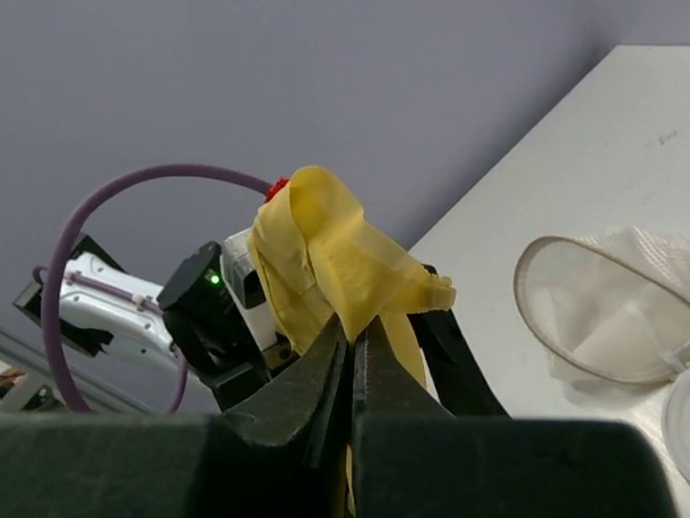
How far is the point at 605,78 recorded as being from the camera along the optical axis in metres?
0.831

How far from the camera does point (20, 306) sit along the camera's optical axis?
0.512 meters

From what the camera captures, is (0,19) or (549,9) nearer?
(0,19)

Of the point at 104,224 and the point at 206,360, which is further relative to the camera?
the point at 104,224

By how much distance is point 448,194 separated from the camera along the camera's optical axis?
91.3 centimetres

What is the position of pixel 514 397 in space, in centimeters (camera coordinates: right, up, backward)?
(18.8, -15.3, -56.3)

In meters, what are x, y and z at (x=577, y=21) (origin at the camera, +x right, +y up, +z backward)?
(0.407, 0.416, -0.878)

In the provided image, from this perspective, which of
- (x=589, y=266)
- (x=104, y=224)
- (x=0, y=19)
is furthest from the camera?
(x=104, y=224)

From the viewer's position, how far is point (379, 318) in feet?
0.429

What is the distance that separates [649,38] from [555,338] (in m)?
0.592

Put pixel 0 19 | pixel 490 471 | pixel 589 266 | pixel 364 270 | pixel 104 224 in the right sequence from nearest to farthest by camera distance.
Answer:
pixel 490 471, pixel 364 270, pixel 589 266, pixel 0 19, pixel 104 224

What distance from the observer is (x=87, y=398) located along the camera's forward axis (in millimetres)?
805

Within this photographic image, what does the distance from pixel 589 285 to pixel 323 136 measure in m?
0.451

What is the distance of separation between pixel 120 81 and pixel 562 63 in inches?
28.40

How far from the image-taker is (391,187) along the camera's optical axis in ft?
2.868

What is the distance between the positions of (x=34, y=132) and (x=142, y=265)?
0.729ft

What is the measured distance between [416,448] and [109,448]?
0.019 m

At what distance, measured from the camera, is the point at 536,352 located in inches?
22.89

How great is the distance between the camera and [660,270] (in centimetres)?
46.1

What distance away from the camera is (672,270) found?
45.8 centimetres

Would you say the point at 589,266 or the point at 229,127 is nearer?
the point at 589,266

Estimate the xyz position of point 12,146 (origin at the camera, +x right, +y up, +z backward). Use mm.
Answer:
(-423, 143, -679)

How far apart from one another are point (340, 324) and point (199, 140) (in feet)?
2.237
